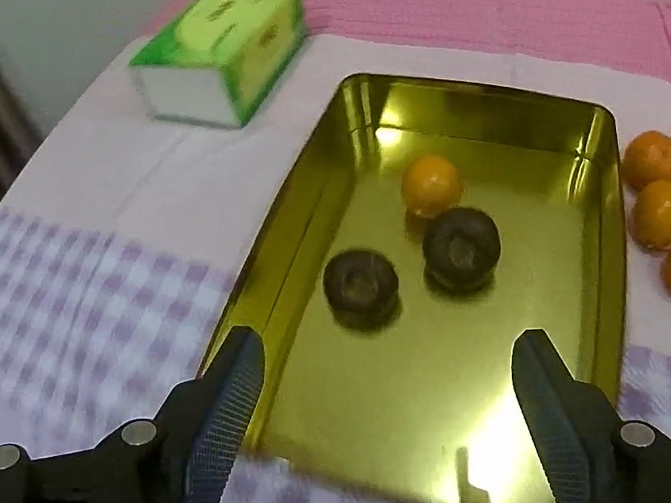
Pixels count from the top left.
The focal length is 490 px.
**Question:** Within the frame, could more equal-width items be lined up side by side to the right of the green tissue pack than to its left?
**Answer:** Yes

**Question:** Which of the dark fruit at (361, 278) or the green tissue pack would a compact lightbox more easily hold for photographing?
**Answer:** The dark fruit

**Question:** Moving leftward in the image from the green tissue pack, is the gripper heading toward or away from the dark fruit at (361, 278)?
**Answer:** Away from

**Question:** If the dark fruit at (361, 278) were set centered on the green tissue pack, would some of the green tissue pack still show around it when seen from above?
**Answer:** Yes

